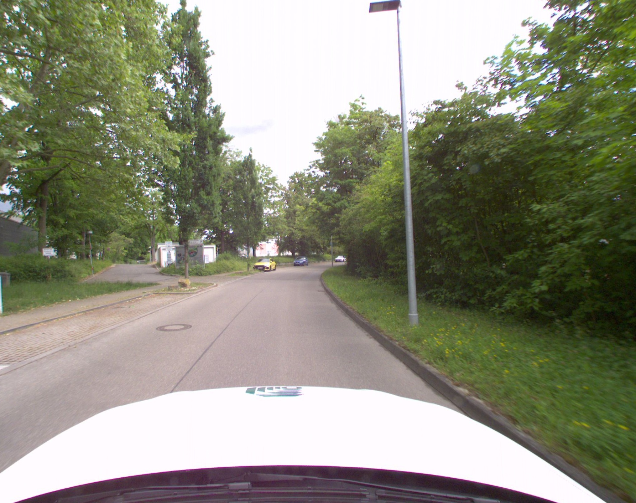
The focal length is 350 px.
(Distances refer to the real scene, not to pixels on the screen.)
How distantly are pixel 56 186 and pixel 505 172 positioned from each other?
35.5 metres

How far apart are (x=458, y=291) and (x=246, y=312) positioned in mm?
5470

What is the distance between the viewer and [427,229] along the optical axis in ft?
30.0

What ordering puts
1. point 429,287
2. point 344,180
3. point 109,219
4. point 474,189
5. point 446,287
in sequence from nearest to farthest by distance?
point 474,189 → point 446,287 → point 429,287 → point 344,180 → point 109,219

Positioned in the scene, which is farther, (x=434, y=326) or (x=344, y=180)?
(x=344, y=180)

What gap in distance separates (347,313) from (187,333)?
4.39 meters

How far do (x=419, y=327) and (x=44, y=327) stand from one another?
26.0ft

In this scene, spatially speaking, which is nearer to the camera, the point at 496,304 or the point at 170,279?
the point at 496,304

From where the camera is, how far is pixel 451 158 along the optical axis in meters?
7.55

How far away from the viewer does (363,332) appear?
23.6 ft

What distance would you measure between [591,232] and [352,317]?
4985mm

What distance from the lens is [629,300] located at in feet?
18.8

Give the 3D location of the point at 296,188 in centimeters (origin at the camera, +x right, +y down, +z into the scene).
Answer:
(-477, -1236, 6890)

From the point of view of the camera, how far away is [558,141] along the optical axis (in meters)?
5.93

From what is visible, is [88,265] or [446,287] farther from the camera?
[88,265]

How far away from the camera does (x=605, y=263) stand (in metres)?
5.85

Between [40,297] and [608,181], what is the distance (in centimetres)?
1624

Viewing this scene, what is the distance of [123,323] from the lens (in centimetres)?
760

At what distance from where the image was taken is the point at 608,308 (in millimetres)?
6586

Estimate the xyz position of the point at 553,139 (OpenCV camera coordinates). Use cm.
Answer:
(342, -163, 574)

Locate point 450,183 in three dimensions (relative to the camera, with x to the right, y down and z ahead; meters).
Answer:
(2.69, -1.41, 7.76)

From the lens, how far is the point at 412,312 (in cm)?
790

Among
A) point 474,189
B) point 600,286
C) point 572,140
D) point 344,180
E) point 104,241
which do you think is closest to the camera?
point 572,140
